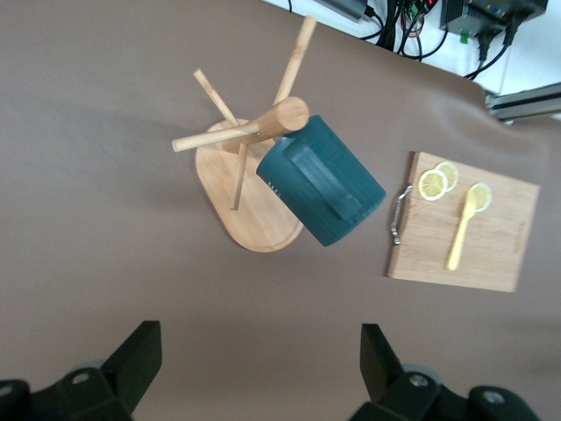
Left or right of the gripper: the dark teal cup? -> right
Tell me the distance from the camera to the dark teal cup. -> 264 mm
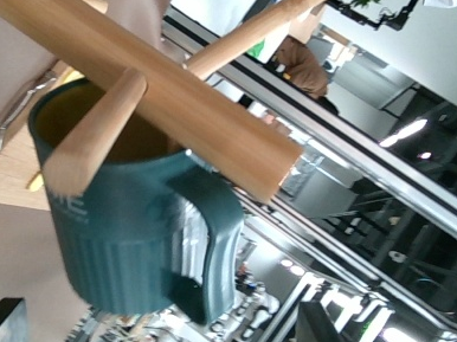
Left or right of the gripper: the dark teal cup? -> left
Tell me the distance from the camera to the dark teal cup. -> 180 mm
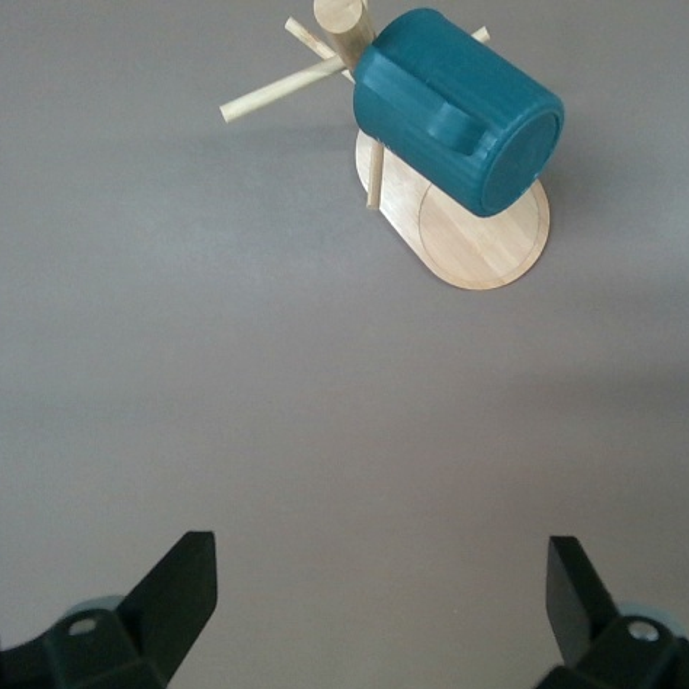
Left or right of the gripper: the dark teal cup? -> right
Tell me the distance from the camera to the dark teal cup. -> 272 mm
